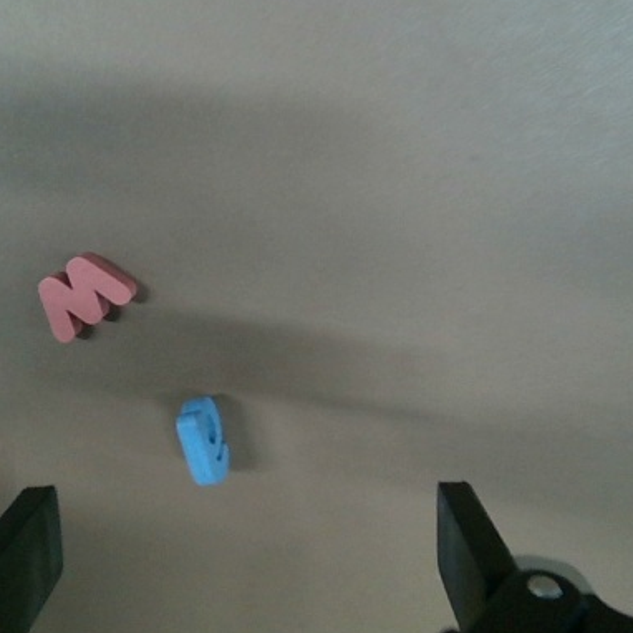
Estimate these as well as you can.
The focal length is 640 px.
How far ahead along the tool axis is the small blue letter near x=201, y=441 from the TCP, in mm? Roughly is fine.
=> 66 mm.
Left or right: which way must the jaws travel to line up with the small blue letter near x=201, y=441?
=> Left.
